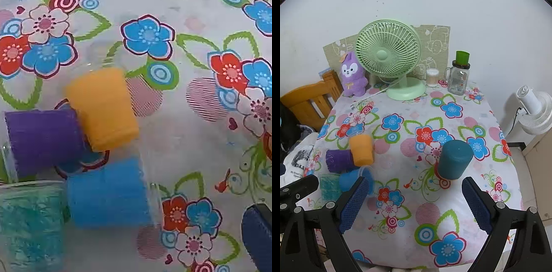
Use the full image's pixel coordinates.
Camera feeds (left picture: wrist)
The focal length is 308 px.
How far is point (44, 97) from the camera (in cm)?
36.3
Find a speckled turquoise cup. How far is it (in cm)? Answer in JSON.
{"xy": [30, 226], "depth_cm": 23.8}
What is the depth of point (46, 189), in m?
0.254
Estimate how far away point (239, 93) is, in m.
0.385
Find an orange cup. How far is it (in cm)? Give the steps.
Position in the image: (103, 108)
Edge pixels: (78, 118), (131, 100)
Size in the image = sqrt((131 - 78)^2 + (118 - 100)^2) = 56 px
Real size ≈ 5.6 cm
Distance from the camera = focal length * real size / size in the image = 308 * 5.6 / 56 = 30.8 cm
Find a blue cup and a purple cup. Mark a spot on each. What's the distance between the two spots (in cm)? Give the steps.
Blue cup: pixel (110, 191), depth ≈ 25.8 cm
Purple cup: pixel (43, 136), depth ≈ 27.7 cm
Offset across the image ≈ 7.8 cm
Depth offset = 27.7 - 25.8 = 1.9 cm
Straight-line distance = sqrt(offset across the image^2 + depth offset^2) = sqrt(7.8^2 + 1.9^2) = 8.0 cm
